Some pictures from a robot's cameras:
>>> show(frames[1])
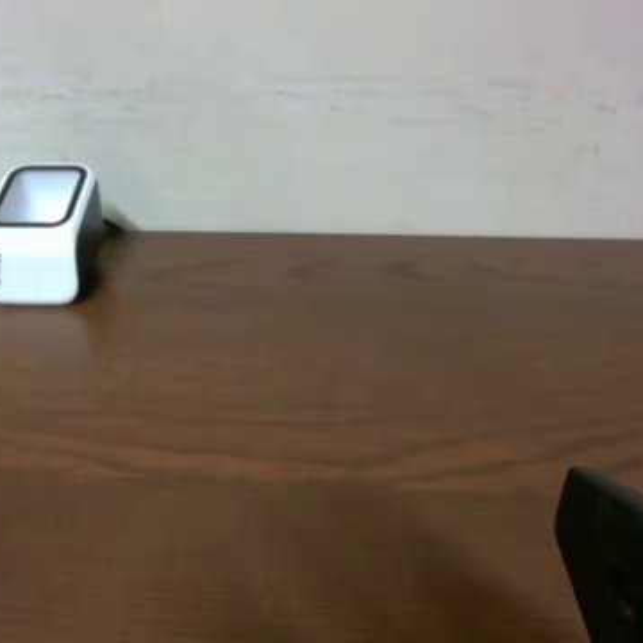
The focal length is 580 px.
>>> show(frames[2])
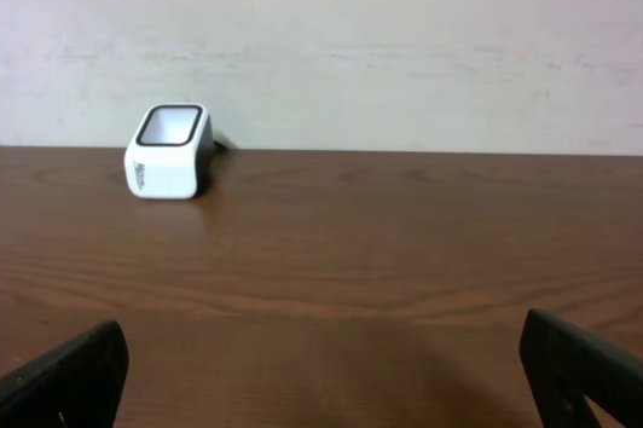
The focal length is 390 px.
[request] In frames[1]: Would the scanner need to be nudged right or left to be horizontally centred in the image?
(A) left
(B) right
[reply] (B) right
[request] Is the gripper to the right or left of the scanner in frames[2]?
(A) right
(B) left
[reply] (A) right
